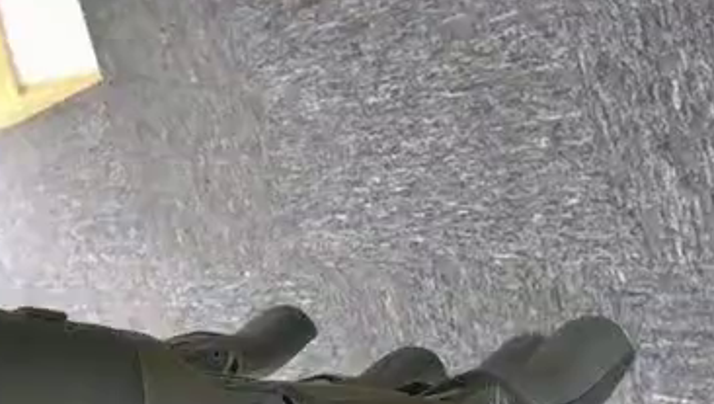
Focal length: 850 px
(1) Checking: how far is the spot at pixel 250,125 from the spot at pixel 385,88?
(A) 417 mm
(B) 262 mm
Solution: B
(2) Looking at this photo, would you say the spot at pixel 443,104 is nearer to the camera than the spot at pixel 662,332?
(A) Yes
(B) No
Solution: B
(3) Which of the spot at pixel 385,88 and the spot at pixel 250,125 is the camera farther from?
(A) the spot at pixel 250,125
(B) the spot at pixel 385,88
Solution: A
(4) Does the spot at pixel 88,221 appear closer to the camera than the spot at pixel 213,278 in this picture?
(A) No
(B) Yes
Solution: A
(5) How far away does the spot at pixel 385,285 sit from the point where this was shot?
(A) 2107 mm
(B) 448 mm
(C) 971 mm
Solution: C
(6) Tell me how far it is between the spot at pixel 88,221 and the spot at pixel 385,285.
(A) 790 mm
(B) 539 mm
Solution: A
(7) How far is it from the spot at pixel 662,332 over to the spot at pixel 213,278?
(A) 1509 mm
(B) 735 mm
Solution: B
